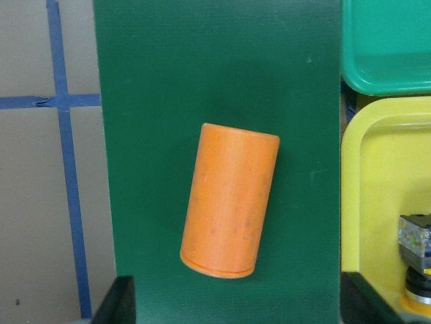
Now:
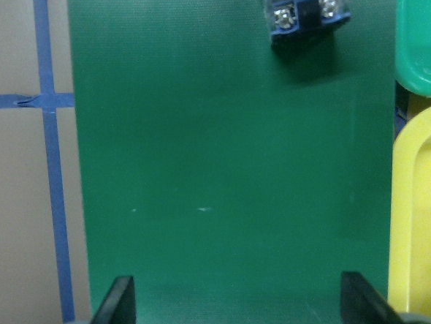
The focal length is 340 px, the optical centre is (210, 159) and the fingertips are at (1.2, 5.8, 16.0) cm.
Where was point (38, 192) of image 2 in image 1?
[55, 180]
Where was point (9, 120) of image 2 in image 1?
[28, 118]
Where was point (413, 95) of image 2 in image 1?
[359, 94]
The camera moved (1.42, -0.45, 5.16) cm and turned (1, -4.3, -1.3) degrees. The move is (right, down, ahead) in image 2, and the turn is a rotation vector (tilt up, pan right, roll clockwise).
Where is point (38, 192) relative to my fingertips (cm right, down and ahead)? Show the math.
In image 1: (55, 180)
Lens distortion: small
With the camera's turn undone = (55, 180) rotated by (-1, 4.3, 1.3) degrees = (84, 182)
Shift in x = 84 - 38 = 46 px
Pixels from centre = 84 - 210 = -126 px
Depth = (focal length × move right - pixels from centre × move ahead) / shift = (340 × 1.42 - (-126) × 5.16) / 46 = (482.8 - (-650.16)) / 46 = 1132.96 / 46 = 24.6 cm
Right of the camera = (x - centre x) × depth / focal length = (38 - 210) × 24.6 / 340 = -12.4 cm
Down from the camera = (y - centre y) × depth / focal length = (192 - 159) × 24.6 / 340 = 2.4 cm
Offset = (right, down, depth) - fingertips = (-12.4, 2.4, 24.6) - (1.2, 5.8, 16.0) = (-13.6, -3.4, 8.6) cm
Between the fingers? no
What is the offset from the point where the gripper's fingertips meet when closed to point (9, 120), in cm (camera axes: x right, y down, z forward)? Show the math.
In image 1: (28, 118)
Lens distortion: small
With the camera's turn undone = (28, 118) rotated by (-1, 4.3, 1.3) degrees = (61, 122)
Shift in x = 61 - 9 = 52 px
Pixels from centre = 61 - 210 = -149 px
Depth = (focal length × move right - pixels from centre × move ahead) / shift = (340 × 1.42 - (-149) × 5.16) / 52 = (482.8 - (-768.84)) / 52 = 1251.64 / 52 = 24.1 cm
Right of the camera = (x - centre x) × depth / focal length = (9 - 210) × 24.1 / 340 = -14.2 cm
Down from the camera = (y - centre y) × depth / focal length = (120 - 159) × 24.1 / 340 = -2.8 cm
Offset = (right, down, depth) - fingertips = (-14.2, -2.8, 24.1) - (1.2, 5.8, 16.0) = (-15.4, -8.6, 8.1) cm
Between the fingers? no
